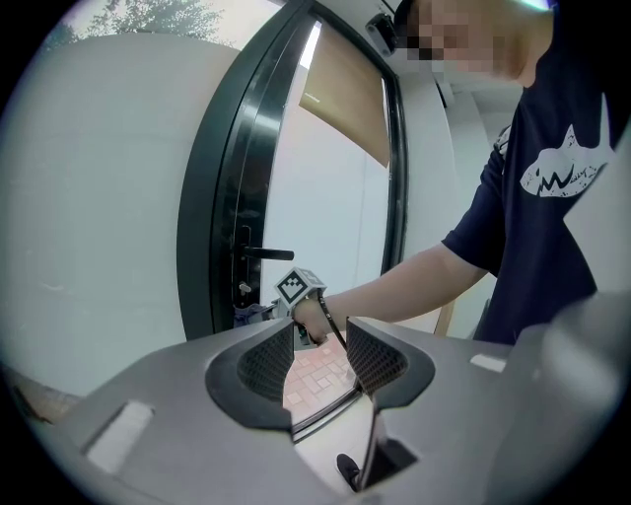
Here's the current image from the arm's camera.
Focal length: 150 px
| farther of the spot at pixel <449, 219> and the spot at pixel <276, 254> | spot at pixel <449, 219> |
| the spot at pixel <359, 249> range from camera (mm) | 639 |
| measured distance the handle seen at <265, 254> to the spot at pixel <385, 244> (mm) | 695 |
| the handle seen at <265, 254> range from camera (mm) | 312 |
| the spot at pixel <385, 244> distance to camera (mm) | 794 |
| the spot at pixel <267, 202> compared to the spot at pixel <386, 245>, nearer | spot at pixel <267, 202> |
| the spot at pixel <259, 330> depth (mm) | 84 |
